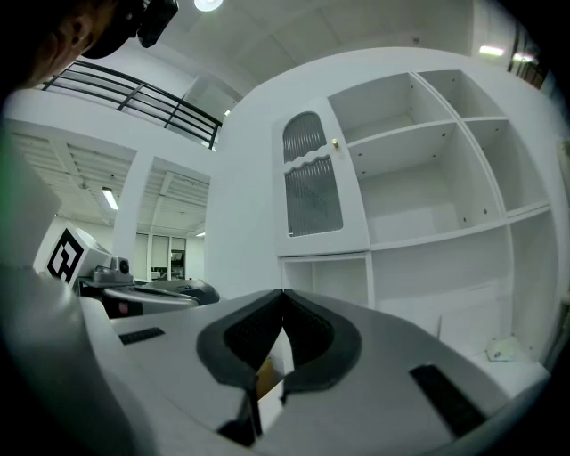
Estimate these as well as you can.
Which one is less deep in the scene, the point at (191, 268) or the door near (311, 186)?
the door near (311, 186)
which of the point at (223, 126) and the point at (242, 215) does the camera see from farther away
the point at (223, 126)
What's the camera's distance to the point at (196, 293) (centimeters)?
roughly 67.1 centimetres
